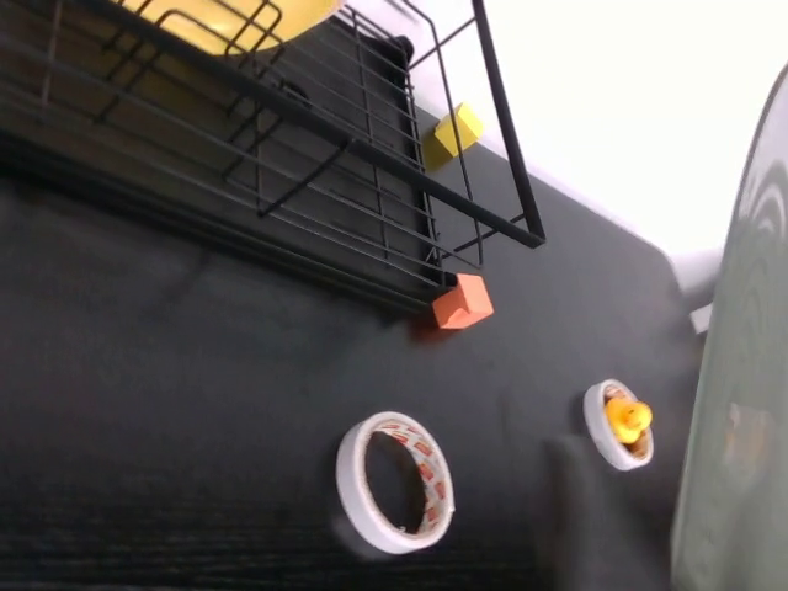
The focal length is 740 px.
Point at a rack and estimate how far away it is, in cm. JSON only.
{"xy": [277, 154], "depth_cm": 59.8}
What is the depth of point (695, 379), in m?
1.03
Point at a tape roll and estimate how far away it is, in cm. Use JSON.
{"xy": [371, 514], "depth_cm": 8.7}
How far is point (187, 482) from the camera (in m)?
0.42
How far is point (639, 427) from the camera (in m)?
0.78
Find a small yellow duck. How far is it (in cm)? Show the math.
Position in the image: (631, 418)
Endpoints: (628, 400), (628, 443)
Span in pixels = 443 - 400 = 43 px
Physical span ≈ 4.6 cm
Depth = focal length * physical span / span in pixels = 740 * 4.6 / 43 = 79.2 cm
